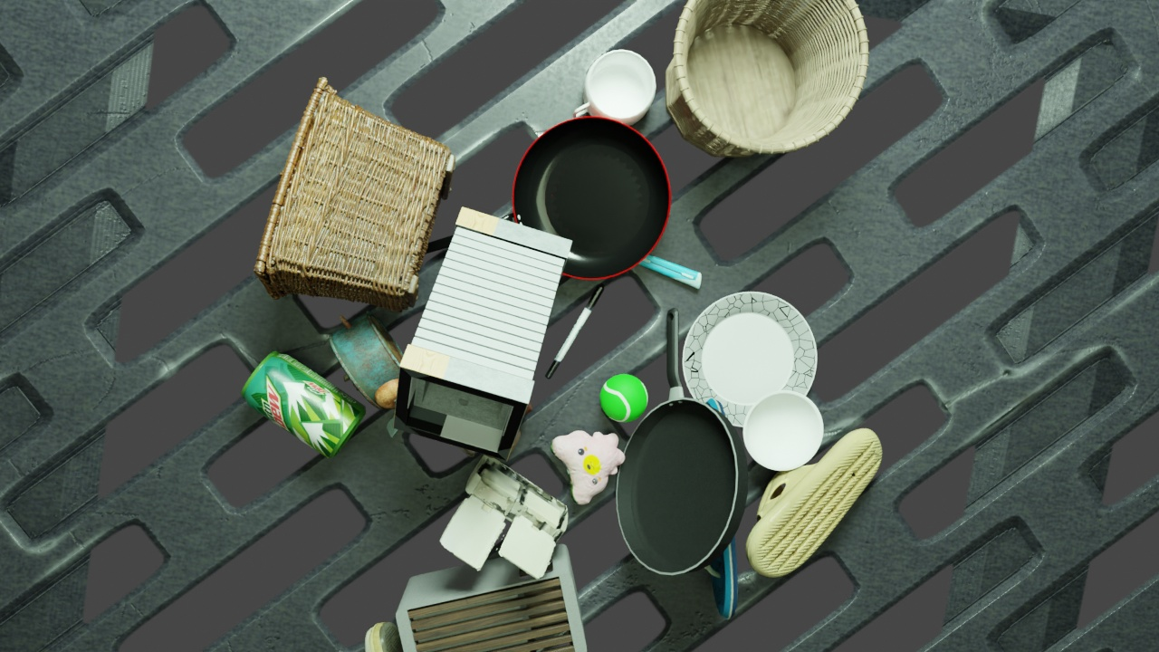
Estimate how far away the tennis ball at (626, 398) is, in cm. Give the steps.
Endpoints: (623, 373), (623, 423)
Real size ≈ 6.8 cm
Size in the image = 423 − 373 = 50 px
Focal length ≈ 830 px
Distance = focal length × real size ÷ size in the image = 830 × 6.8 ÷ 50 = 112.9 cm
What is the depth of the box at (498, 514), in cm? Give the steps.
Endpoints: (460, 503), (556, 548)
Real size ≈ 13.8 cm
Size in the image = √((556 − 460)² + (548 − 503)²) = 106 px
Distance = focal length × real size ÷ size in the image = 830 × 13.8 ÷ 106 = 108.1 cm
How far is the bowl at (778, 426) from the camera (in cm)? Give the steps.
Endpoints: (782, 390), (782, 472)
Real size ≈ 11.2 cm
Size in the image = 472 − 390 = 82 px
Distance = focal length × real size ÷ size in the image = 830 × 11.2 ÷ 82 = 113.4 cm
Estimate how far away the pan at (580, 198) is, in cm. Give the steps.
Endpoints: (511, 198), (672, 198)
Real size ≈ 21.5 cm
Size in the image = 672 − 511 = 161 px
Distance = focal length × real size ÷ size in the image = 830 × 21.5 ÷ 161 = 110.8 cm
